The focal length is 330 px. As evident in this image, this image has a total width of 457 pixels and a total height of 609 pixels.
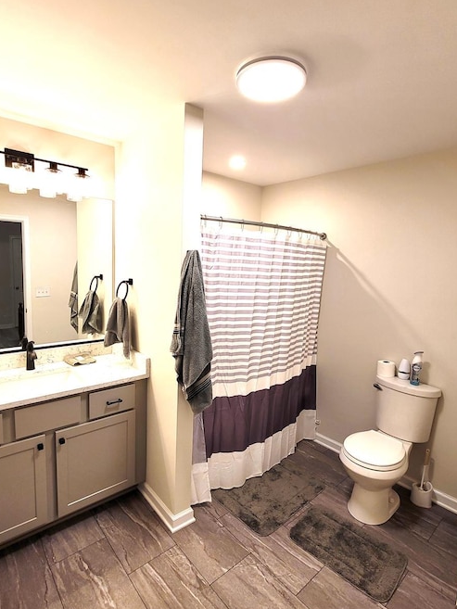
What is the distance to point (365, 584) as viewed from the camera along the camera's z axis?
1719mm

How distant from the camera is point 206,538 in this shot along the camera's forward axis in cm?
193

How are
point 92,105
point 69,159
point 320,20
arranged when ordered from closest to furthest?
point 320,20
point 92,105
point 69,159

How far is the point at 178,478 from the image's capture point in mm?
1946

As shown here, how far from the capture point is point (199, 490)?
217 cm

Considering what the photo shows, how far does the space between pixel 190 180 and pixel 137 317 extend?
3.23 ft

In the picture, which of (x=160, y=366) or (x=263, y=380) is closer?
(x=160, y=366)

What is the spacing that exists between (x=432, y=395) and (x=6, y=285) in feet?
9.40

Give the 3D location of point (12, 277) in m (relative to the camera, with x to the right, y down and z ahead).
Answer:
(-1.36, -0.17, 2.00)

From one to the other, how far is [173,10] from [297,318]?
6.94ft

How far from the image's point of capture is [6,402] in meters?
1.59

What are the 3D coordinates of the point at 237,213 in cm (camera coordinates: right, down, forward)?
(8, -89, 319)

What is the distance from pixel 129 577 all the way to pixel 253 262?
1916 millimetres

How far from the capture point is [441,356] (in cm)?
230

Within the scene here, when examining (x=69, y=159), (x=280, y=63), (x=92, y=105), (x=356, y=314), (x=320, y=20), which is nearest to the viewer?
(x=320, y=20)

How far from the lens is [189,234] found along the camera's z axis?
5.90 ft

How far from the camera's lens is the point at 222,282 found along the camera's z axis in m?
2.14

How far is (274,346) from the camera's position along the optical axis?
8.30 feet

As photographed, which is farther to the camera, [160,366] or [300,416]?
[300,416]

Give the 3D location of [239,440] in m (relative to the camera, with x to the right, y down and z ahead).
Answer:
(0.08, 0.98, 2.35)

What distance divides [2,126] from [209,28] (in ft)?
4.81

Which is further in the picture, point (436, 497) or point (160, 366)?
point (436, 497)

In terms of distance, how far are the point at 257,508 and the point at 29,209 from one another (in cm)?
245
